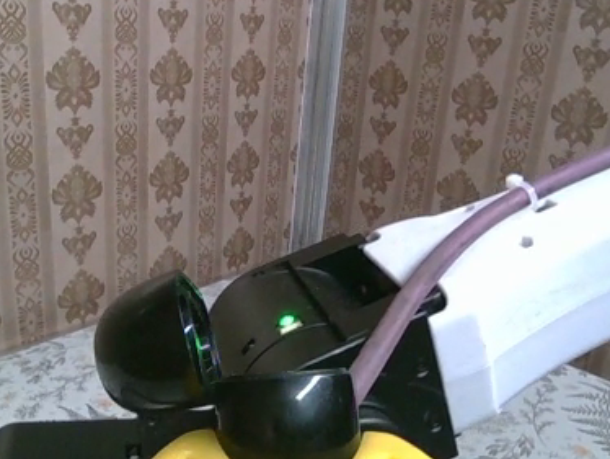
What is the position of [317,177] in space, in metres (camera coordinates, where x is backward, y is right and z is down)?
(-1.068, 0.019, -0.087)

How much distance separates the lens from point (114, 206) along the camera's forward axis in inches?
31.87

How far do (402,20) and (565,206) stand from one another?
2.551 feet

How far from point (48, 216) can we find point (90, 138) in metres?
0.11

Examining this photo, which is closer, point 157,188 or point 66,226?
point 66,226

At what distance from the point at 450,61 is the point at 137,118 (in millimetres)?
435

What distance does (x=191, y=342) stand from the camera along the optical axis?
3.48 inches

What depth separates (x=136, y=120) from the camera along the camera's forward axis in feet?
2.62

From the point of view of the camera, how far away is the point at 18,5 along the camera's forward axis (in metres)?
0.65

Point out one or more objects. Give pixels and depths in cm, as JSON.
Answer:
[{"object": "charging case", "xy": [289, 420], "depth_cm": 8.2}, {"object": "aluminium corner post", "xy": [323, 28], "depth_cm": 99.2}]

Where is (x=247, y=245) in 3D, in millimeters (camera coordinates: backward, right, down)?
(-1029, -95, 27)

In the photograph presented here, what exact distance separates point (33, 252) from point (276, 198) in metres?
0.43

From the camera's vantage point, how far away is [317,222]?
1.10 meters

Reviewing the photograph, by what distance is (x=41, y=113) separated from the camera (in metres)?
0.70

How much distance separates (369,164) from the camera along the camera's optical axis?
3.334 ft

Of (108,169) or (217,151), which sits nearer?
(108,169)

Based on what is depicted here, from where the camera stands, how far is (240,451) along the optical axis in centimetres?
8.3

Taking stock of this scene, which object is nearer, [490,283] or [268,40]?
[490,283]
